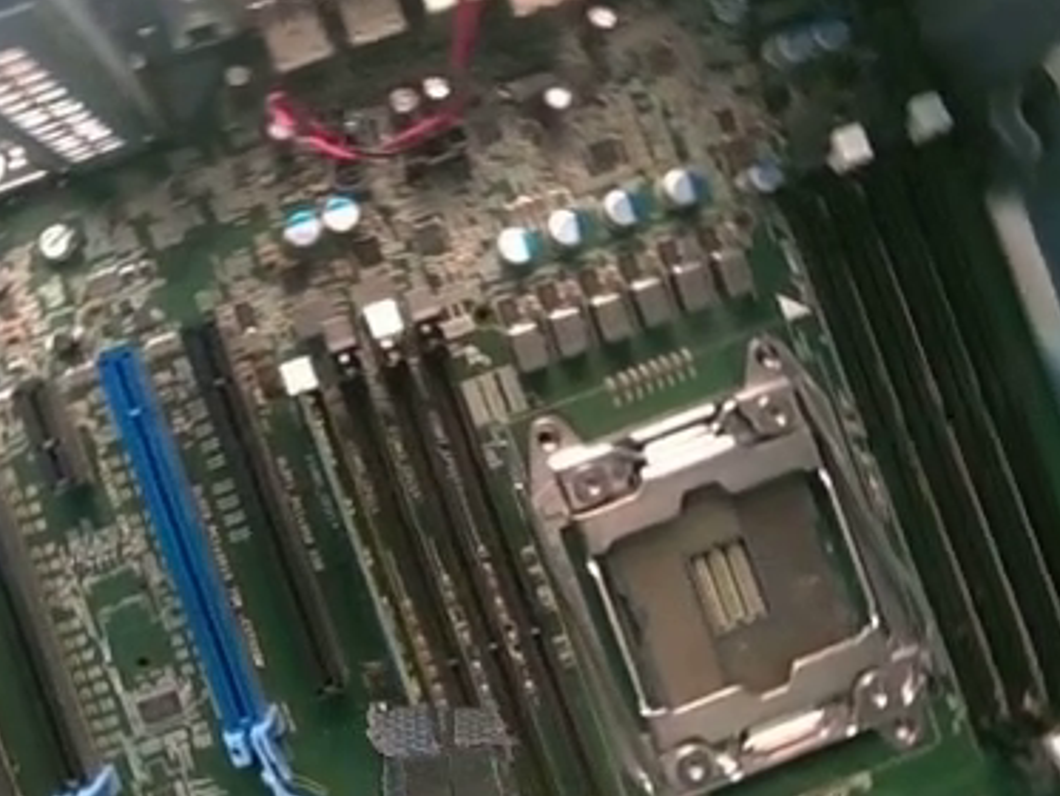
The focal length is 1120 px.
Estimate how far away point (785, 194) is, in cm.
26.8
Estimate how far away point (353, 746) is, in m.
0.262
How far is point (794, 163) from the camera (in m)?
0.257
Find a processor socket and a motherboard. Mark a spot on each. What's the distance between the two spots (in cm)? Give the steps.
Processor socket: at (740, 615), depth ≈ 26.5 cm
Motherboard: at (601, 442), depth ≈ 26.5 cm
Gap across the image ≈ 5.3 cm
Depth gap = 26.5 - 26.5 = 0.0 cm
Total distance = sqrt(gap across the image^2 + depth gap^2) = sqrt(5.3^2 + 0.0^2) = 5.3 cm
